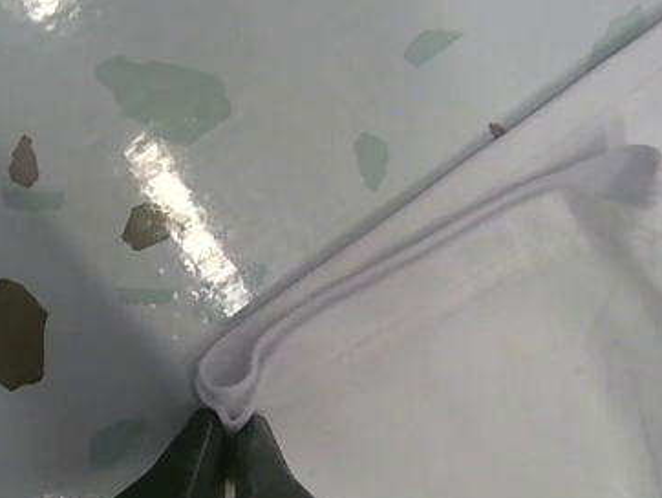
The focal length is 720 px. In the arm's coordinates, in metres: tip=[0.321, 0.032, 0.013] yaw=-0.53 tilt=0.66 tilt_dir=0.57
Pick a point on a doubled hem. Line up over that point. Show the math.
Doubled hem: pixel (277, 346)
Going straight down, the gripper lands at: (224, 421)
Error right in the image ~ 0.011 m
Error up in the image ~ 0.016 m
Image right, in the arm's axes = (cos(yaw), sin(yaw)) = (cos(-0.53), sin(-0.53)) = (0.863, -0.506)
Image up, in the arm's axes = (-sin(yaw), cos(yaw)) = (0.506, 0.863)
Move = error right * image right + error up * image up = 0.011 * (0.863, -0.506) + 0.016 * (0.506, 0.863) = (0.018, 0.008) m
Target = tip + move = (0.321, 0.032) + (0.018, 0.008) = (0.339, 0.040) m
Distance to move = sqrt(0.018**2 + 0.008**2) = 0.01970 m
Lined up already (within 0.02 m)? 0.01970 < 0.02, so yes
